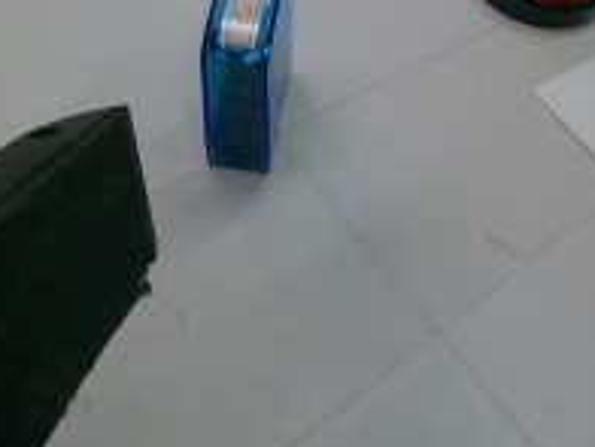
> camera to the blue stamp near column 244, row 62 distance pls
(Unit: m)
approximately 0.191 metres
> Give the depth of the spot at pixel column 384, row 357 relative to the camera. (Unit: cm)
approximately 20.3 centimetres
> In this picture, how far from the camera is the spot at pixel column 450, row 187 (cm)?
approximately 23.6 centimetres
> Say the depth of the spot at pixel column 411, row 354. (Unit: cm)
approximately 20.4 centimetres
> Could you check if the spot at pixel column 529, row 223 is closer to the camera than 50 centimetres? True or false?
true
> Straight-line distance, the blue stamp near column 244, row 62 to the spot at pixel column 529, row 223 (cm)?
approximately 11.5 centimetres
